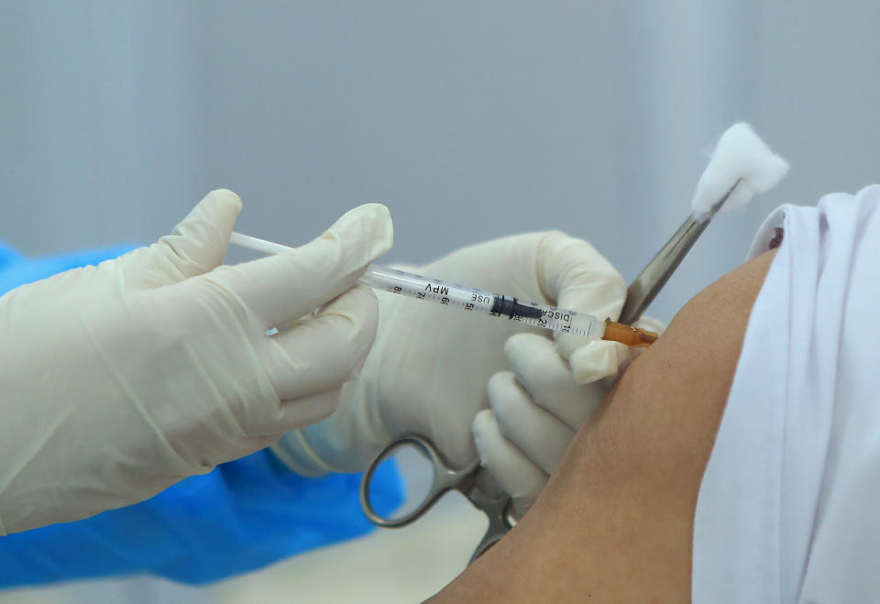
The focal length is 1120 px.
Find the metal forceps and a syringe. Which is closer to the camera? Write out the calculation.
Metal forceps: pixel (467, 472), depth: about 29.2 cm
Syringe: pixel (478, 299), depth: about 26.3 cm
Compare the depths: 26.3 < 29.2
Closer: syringe
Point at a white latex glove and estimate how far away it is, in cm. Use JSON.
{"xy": [456, 352], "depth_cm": 31.8}
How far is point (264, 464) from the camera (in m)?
0.347
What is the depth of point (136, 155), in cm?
42.4
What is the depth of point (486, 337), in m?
0.318
